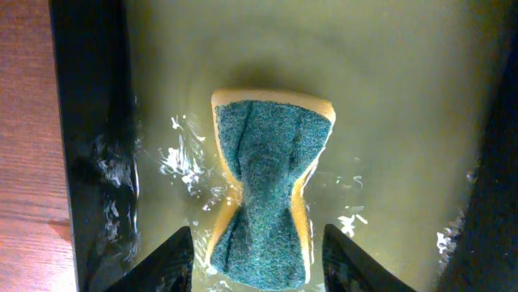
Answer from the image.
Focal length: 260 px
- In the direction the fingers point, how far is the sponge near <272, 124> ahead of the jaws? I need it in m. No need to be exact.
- About 0.03 m along the axis.
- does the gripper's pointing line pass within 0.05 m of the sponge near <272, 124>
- Yes.
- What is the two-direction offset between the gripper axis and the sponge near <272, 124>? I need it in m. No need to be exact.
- Go 0.01 m to the right and 0.03 m up.
